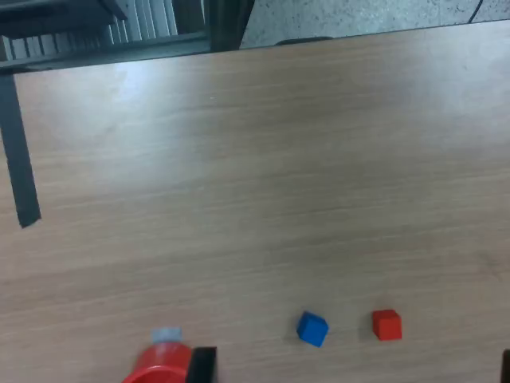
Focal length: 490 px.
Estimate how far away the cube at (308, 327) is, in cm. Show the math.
Physical size ≈ 3.1 cm
Edges: (299, 323), (325, 334)
Size in pixels = √((325 - 299)² + (334 - 323)²) = 28 px
Depth = focal length × physical size / size in pixels = 490 × 3.1 / 28 = 54.2 cm
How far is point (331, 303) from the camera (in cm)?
56.2
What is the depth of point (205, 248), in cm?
54.1
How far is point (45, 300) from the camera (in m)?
0.53
